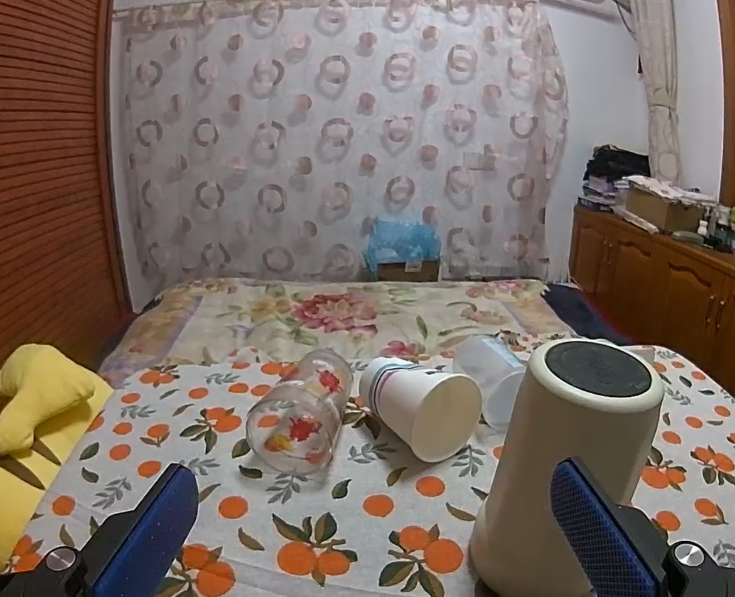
[request] whether the cream cup at 550,438 is farther from the viewer than the spot at pixel 332,227
(yes/no)
[reply] No.
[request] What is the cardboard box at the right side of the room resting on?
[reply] On top of the wooden cabinet.
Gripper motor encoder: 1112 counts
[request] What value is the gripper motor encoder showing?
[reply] The gripper motor encoder is showing 1112 counts.
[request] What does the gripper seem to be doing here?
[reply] It seems to be handling or sorting the cups on the patterned cloth.
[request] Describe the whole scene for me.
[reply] A two-fingered gripper is held over a white cloth printed with orange fruit and leaves, where several cups are lying or standing upside down. Behind it is a flowered bed cover, and a sheer curtain with a ring pattern hangs at the back. Wooden cabinets line the right side, and a yellow plush item sits at the left.
